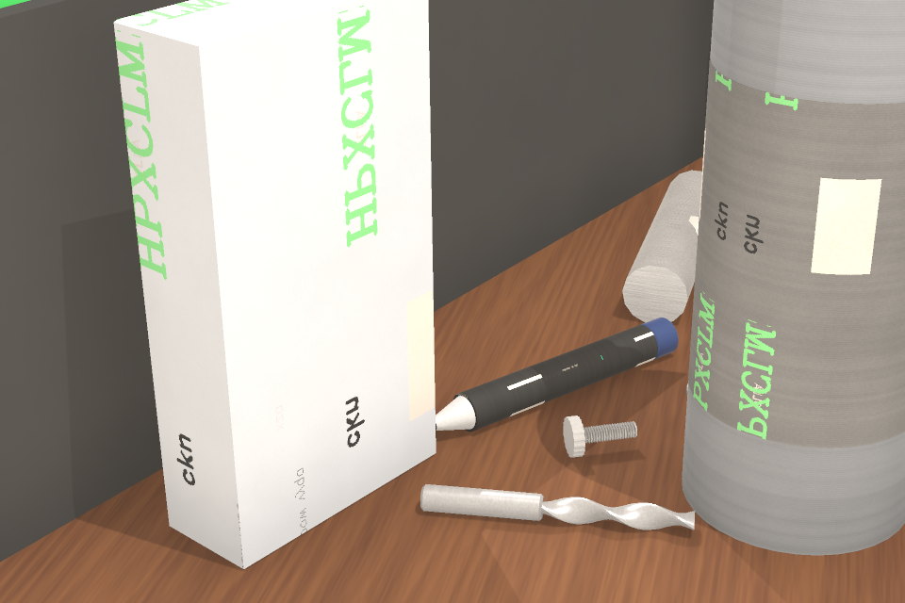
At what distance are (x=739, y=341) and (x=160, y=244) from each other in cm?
17.6

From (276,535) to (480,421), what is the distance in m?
0.095

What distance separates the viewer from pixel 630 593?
0.465 metres

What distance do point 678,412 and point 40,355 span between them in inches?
9.12

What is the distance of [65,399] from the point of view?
486mm

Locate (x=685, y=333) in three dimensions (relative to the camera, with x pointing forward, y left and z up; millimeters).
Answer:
(620, -95, -13)

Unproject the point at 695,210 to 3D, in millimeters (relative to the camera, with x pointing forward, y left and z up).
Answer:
(670, -107, 40)

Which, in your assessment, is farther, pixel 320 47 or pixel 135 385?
pixel 135 385

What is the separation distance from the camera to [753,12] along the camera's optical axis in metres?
0.421

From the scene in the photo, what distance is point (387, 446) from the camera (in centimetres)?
51.5

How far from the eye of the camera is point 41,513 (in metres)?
0.491

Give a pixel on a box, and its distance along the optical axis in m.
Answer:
(282, 255), 0.449 m

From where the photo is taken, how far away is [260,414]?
0.462 metres

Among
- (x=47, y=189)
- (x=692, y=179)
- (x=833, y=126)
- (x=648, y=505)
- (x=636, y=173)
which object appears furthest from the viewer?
(x=636, y=173)

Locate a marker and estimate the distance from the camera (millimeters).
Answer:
[557,376], 564 millimeters

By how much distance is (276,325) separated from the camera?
0.456 m

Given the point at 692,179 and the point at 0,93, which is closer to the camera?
the point at 0,93

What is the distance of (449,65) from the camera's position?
1.975 ft

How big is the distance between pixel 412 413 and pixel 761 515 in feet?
0.400
